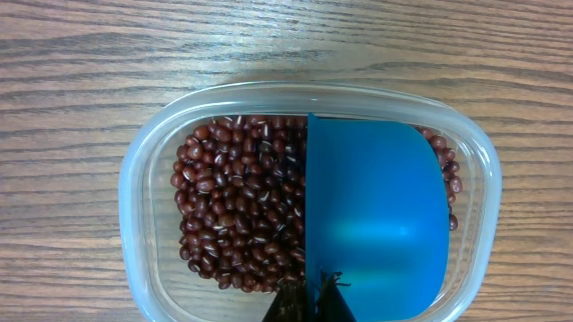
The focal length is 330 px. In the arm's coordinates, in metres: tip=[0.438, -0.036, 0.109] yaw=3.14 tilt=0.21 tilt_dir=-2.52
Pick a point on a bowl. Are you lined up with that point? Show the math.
Bowl: at (181, 313)
Where the gripper would land: (296, 214)
Gap right in the image ≈ -0.054 m
Gap up in the image ≈ -0.041 m
Image right, in the arm's axes = (cos(yaw), sin(yaw)) = (cos(3.14), sin(3.14)) = (-1.000, 0.002)
Image up, in the arm's axes = (-sin(yaw), cos(yaw)) = (-0.002, -1.000)
Move = gap right × image right + gap up × image up = -0.054 × (-1.000, 0.002) + (-0.041) × (-0.002, -1.000) = (0.054, 0.041) m
Target = tip + move = (0.438, -0.036) + (0.054, 0.041) = (0.492, 0.005) m
Distance to move = √(0.054² + 0.041²) = 0.068 m
Lined up (within 0.02 m)? 0.068 ≥ 0.02, so no
